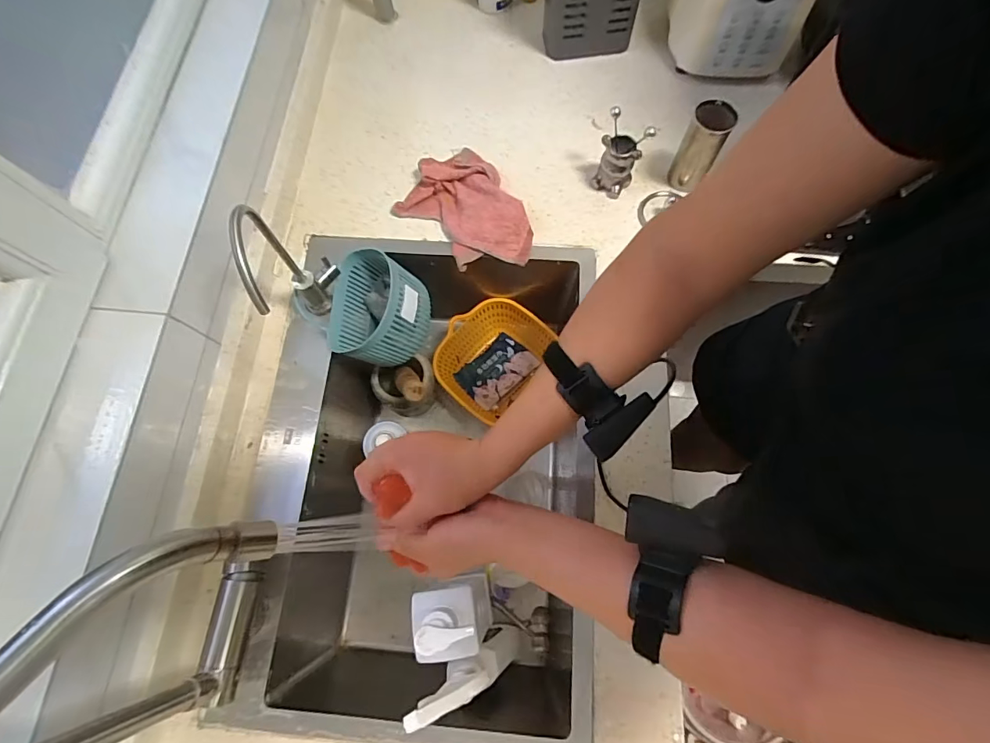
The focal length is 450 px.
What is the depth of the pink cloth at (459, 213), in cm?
68.9
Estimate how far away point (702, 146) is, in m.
0.628
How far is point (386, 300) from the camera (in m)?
0.629
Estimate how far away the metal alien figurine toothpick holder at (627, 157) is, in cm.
66.5
